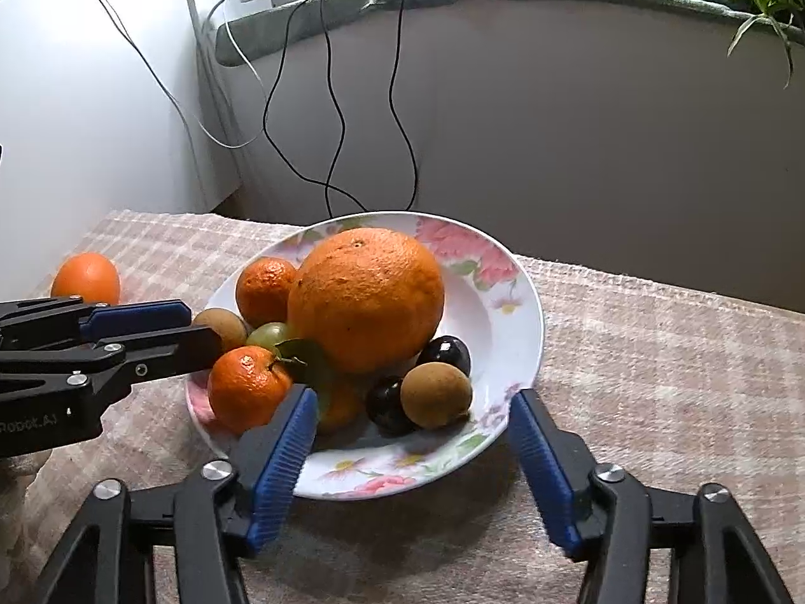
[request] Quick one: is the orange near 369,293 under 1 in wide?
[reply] no
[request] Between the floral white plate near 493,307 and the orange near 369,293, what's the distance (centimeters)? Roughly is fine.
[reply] roughly 7 cm
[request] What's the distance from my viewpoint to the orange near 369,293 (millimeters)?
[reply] It's about 153 mm away.
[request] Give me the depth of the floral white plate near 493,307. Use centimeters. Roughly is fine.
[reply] 19 cm from the camera.
